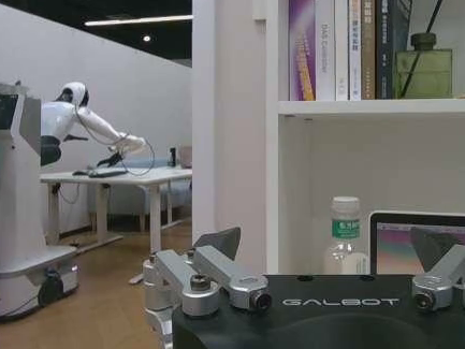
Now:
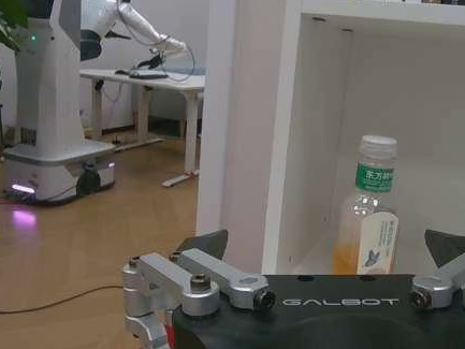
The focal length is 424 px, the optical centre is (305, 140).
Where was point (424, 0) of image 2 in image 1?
[363, 97]
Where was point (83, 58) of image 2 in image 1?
[43, 163]
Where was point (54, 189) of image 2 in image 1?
[14, 302]
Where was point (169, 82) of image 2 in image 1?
[129, 177]
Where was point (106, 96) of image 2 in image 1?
[64, 198]
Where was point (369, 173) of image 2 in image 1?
[342, 224]
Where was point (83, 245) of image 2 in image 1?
out of view
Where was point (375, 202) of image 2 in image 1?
[349, 247]
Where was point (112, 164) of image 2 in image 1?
[75, 268]
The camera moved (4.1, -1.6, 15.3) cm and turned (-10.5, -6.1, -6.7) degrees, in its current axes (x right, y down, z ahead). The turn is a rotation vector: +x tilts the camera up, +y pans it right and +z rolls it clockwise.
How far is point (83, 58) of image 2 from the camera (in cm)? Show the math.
Match in image 1: (43, 163)
Lens distortion: small
Without the rotation = (43, 163) rotated by (10.5, 6.1, 6.7) degrees = (102, 59)
Shift in x = 102 − 83 = 19 px
Pixels from centre = 102 − 305 = -203 px
Depth = (focal length × move right − pixels from centre × move ahead) / shift = (424 × 4.1 − (-203) × 15.3) / 19 = (1738.4 − (-3105.9)) / 19 = 4844.3 / 19 = 255.0 cm
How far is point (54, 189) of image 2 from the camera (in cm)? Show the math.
Match in image 1: (14, 302)
Lens distortion: small
Without the rotation = (14, 302) rotated by (10.5, 6.1, 6.7) degrees = (76, 182)
Shift in x = 76 − 54 = 22 px
Pixels from centre = 76 − 305 = -229 px
Depth = (focal length × move right − pixels from centre × move ahead) / shift = (424 × 4.1 − (-229) × 15.3) / 22 = (1738.4 − (-3503.7)) / 22 = 5242.1 / 22 = 238.3 cm
